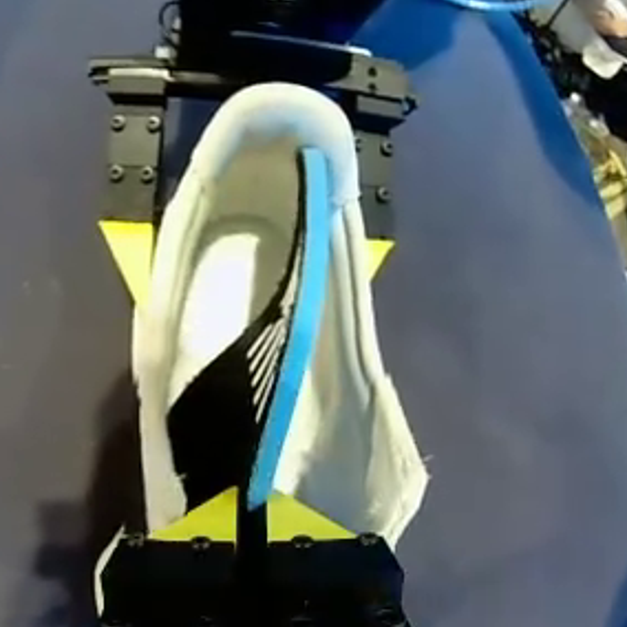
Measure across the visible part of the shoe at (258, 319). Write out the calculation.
Real size ≈ 7.1 cm
Endpoints: (136, 331), (371, 309)
Size in pixels = √((371 − 136)² + (331 − 309)²) = 236 px
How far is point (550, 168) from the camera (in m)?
0.321
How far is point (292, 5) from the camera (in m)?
0.121
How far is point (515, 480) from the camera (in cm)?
22.7
